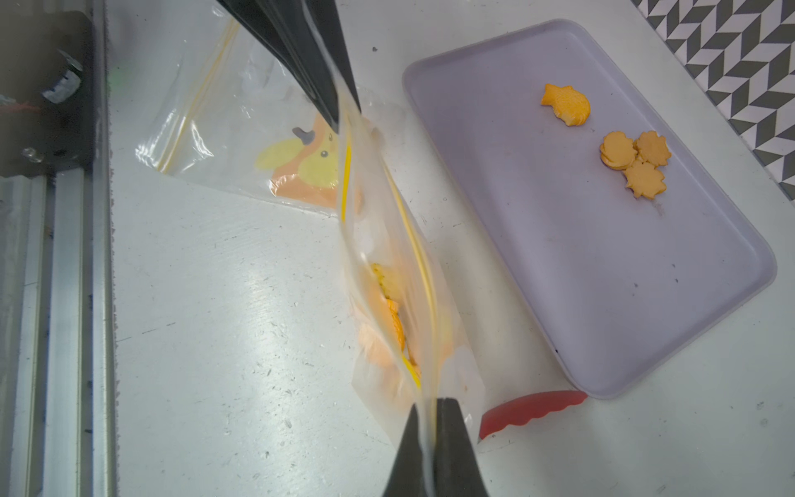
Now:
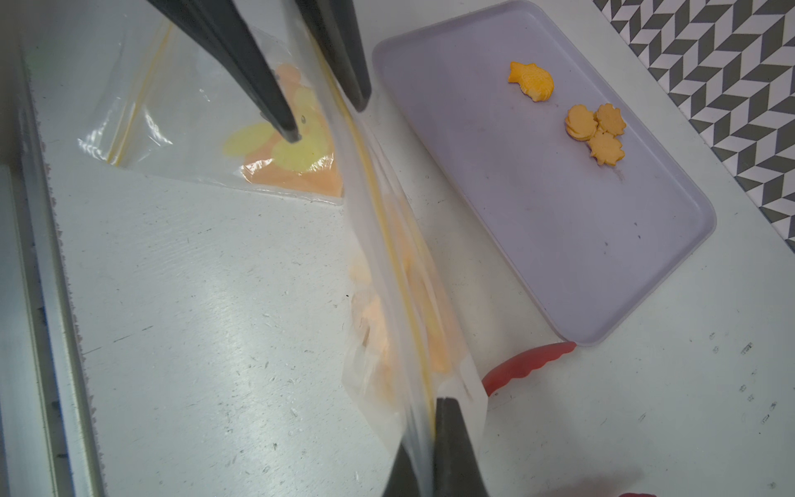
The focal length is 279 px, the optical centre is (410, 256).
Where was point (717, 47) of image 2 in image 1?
[792, 72]
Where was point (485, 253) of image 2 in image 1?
[498, 283]
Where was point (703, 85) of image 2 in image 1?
[773, 112]
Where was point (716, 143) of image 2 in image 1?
[785, 178]
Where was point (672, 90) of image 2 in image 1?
[734, 116]
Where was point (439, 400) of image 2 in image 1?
on the gripper
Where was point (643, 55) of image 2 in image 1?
[700, 77]
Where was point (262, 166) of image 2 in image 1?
[287, 180]
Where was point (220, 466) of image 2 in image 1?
[216, 464]
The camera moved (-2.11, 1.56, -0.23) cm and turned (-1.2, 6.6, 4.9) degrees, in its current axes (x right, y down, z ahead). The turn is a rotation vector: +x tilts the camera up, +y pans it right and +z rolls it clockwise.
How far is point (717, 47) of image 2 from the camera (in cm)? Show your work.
Match in image 1: (792, 72)
Lens distortion: small, but non-square pixels can throw off triangulation
Estimated depth ≈ 36.2 cm
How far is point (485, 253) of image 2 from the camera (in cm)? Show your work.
Match in image 1: (498, 283)
Lens distortion: small
With the camera's turn undone = (498, 283) rotated by (1.2, -6.6, -4.9) degrees = (465, 270)
Parallax in x = 465 − 485 = -20 px
Pixels from centre = 465 − 410 = 55 px
Depth = (focal length × move right − pixels from centre × move ahead) / parallax = (279 × (-2.11) − 55 × (-0.23)) / (-20) = (-588.69 − (-12.65)) / (-20) = -576.04 / (-20) = 28.8 cm
